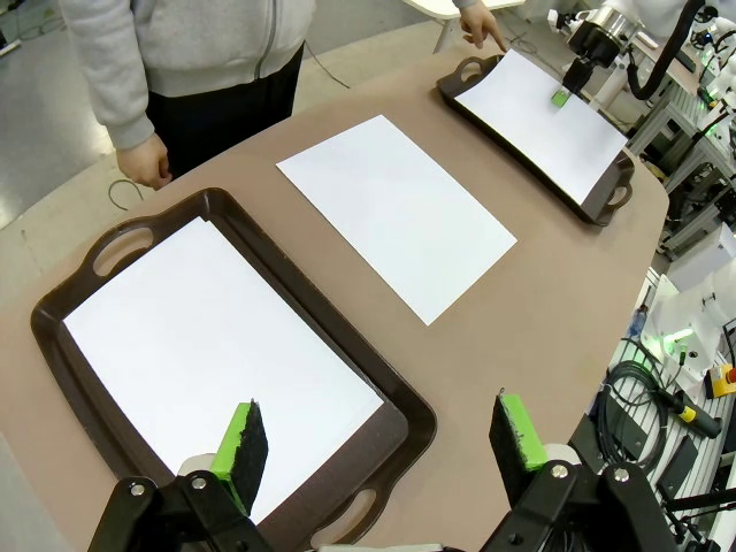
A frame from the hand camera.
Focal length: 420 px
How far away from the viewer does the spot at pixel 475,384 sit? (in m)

0.467 meters

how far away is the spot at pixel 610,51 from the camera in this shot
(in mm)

583 millimeters

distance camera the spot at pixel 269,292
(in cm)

45.6 centimeters

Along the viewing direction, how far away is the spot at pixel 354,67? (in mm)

2148 millimeters

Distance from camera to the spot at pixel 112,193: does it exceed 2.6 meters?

No

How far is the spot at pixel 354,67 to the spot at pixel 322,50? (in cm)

21.3 centimeters

